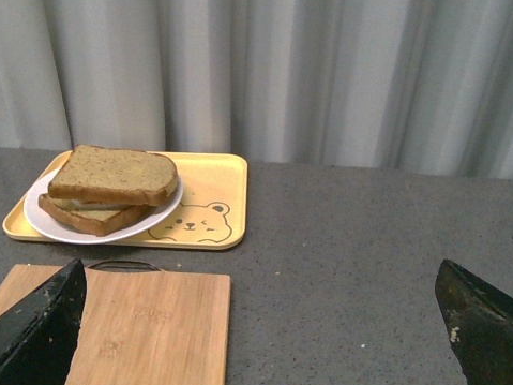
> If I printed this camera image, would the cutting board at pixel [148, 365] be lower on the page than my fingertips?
yes
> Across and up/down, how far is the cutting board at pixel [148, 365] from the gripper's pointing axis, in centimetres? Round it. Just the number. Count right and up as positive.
(-7, -25)
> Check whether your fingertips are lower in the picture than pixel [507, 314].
no
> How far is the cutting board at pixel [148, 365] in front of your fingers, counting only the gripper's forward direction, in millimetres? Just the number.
154
